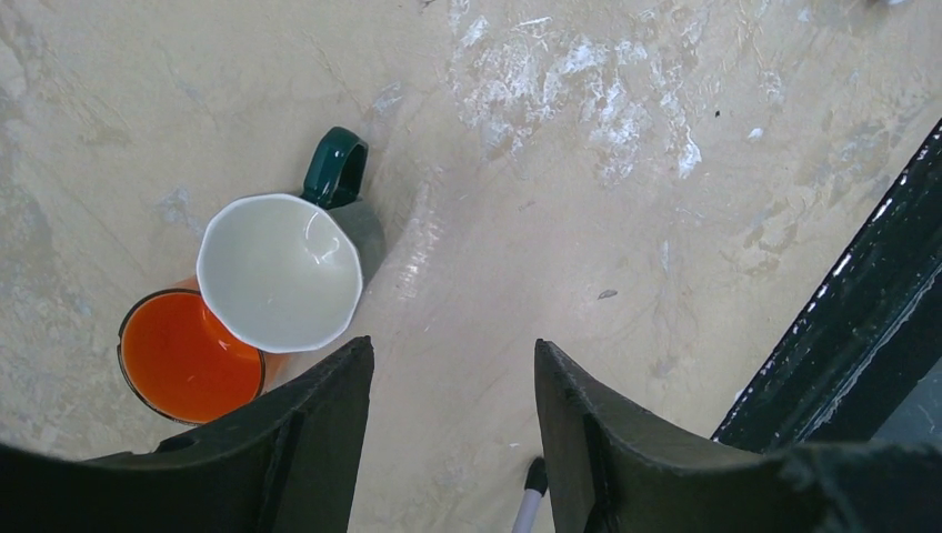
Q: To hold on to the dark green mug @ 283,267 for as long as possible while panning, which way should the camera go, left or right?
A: Left
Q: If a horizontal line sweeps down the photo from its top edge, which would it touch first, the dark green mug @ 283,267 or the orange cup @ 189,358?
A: The dark green mug
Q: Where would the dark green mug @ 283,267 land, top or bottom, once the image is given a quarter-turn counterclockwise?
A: Bottom
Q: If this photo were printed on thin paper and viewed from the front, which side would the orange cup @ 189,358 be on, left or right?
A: Left
